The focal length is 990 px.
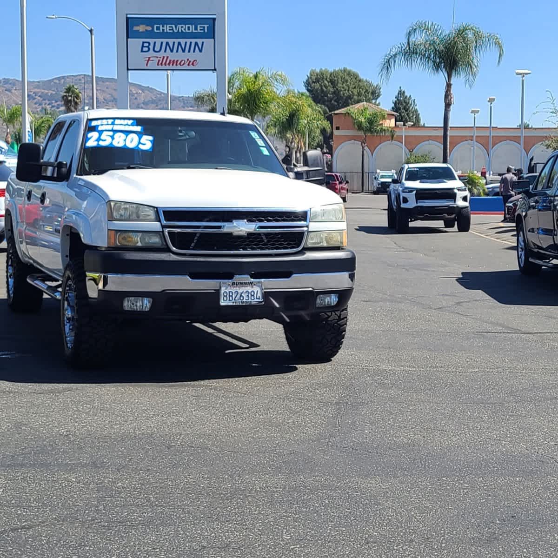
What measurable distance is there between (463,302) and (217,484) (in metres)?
7.74

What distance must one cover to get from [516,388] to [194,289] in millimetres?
2419

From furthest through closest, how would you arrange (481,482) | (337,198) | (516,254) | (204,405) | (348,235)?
(348,235) > (516,254) > (337,198) > (204,405) > (481,482)

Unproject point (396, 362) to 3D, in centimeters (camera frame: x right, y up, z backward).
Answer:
(95, -68, -805)

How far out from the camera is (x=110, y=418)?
19.9ft

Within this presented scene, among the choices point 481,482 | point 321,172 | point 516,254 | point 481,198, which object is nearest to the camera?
point 481,482

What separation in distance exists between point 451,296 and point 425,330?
9.65 ft

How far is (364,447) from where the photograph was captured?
18.1 ft

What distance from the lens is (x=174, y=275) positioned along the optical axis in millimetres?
6871

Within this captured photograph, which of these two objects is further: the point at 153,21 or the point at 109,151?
the point at 153,21

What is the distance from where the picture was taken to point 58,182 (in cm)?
834

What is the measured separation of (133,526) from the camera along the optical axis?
4250 mm

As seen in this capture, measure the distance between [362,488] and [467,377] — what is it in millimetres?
2925

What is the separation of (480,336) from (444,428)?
3.68 meters

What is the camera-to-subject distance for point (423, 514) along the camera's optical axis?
445cm

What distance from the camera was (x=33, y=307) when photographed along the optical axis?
34.7 ft

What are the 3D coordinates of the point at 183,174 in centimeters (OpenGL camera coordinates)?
(-74, 81, -769)

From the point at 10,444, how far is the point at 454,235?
2077 cm

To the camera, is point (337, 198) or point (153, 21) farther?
point (153, 21)

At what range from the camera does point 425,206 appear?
25.8m

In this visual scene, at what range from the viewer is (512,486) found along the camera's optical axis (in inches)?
192

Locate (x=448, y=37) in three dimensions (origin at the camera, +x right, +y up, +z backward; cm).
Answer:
(720, 1027, -4219)
